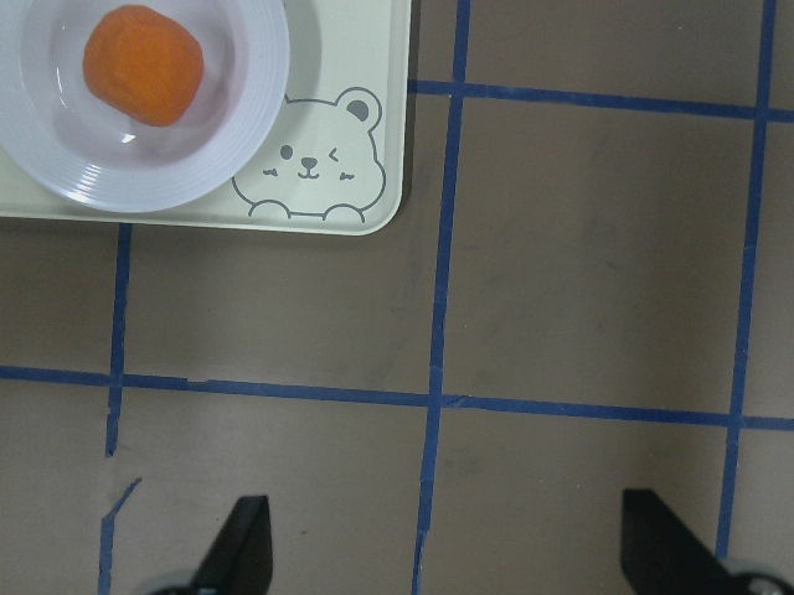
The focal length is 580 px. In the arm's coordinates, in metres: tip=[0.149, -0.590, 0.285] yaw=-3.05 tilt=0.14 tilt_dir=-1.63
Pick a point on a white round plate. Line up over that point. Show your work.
White round plate: at (103, 160)
Where the gripper would land: (409, 381)
Error right in the image ≈ -0.226 m
Error up in the image ≈ 0.171 m
Image right, in the arm's axes = (cos(yaw), sin(yaw)) = (cos(-3.05), sin(-3.05)) = (-0.996, -0.091)
Image up, in the arm's axes = (-sin(yaw), cos(yaw)) = (0.091, -0.996)
Move = error right * image right + error up * image up = -0.226 * (-0.996, -0.091) + 0.171 * (0.091, -0.996) = (0.241, -0.150) m
New position = tip + move = (0.149, -0.590) + (0.241, -0.150) = (0.390, -0.740) m
Length of the move = sqrt(0.241^2 + (-0.150)^2) = 0.284 m
Lined up already (within 0.02 m)? 0.284 >= 0.02, so no
